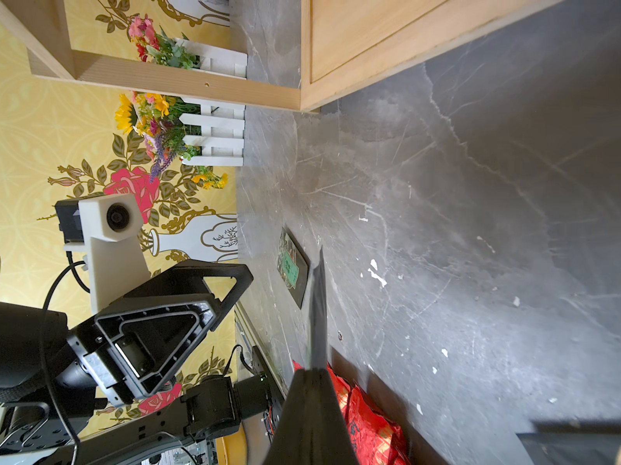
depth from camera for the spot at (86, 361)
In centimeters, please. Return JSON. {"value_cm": 18.3}
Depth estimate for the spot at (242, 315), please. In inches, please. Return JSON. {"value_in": 26.8}
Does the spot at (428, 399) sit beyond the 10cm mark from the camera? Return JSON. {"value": true}
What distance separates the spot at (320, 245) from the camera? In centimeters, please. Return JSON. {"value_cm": 31.2}
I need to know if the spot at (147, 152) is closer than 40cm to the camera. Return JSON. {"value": false}
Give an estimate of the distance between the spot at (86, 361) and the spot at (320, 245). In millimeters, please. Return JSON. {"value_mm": 226}
